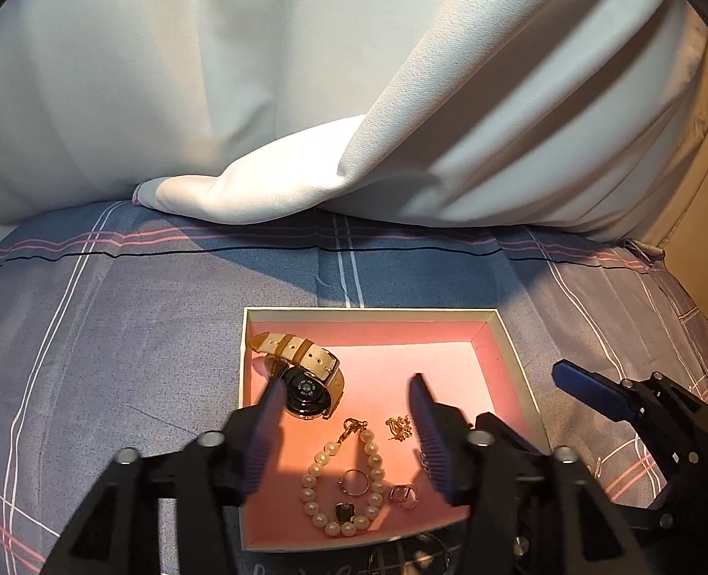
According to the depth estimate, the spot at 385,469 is 7.1 in from the camera.
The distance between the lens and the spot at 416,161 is 8.5 in.
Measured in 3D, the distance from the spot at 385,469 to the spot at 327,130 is 9.6 in.
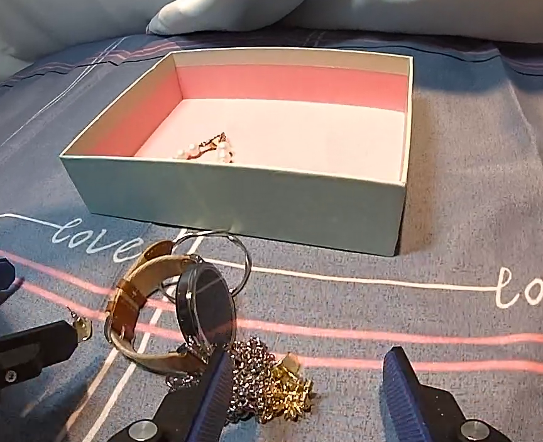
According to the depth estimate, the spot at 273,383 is 5.8 in from the camera.
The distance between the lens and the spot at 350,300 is 6.8 in.
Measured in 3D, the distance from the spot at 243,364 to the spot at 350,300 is 2.2 in.
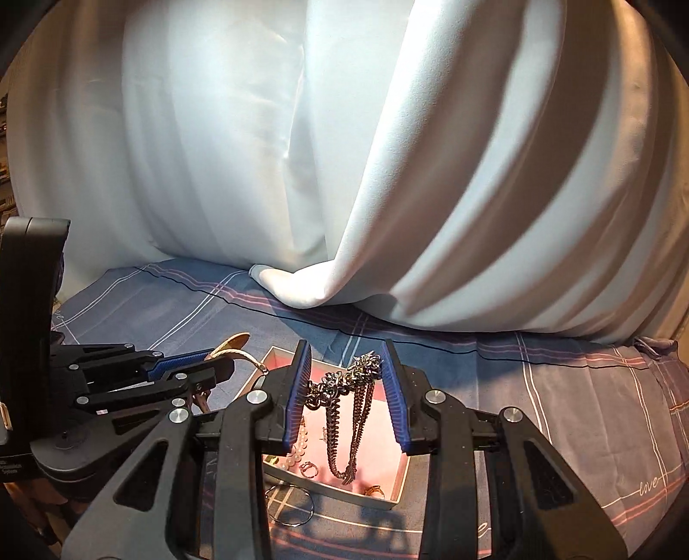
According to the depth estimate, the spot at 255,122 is 13.3 in from the camera.
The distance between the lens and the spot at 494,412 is 11.4 in.
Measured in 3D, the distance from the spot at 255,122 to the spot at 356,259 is 10.7 in.
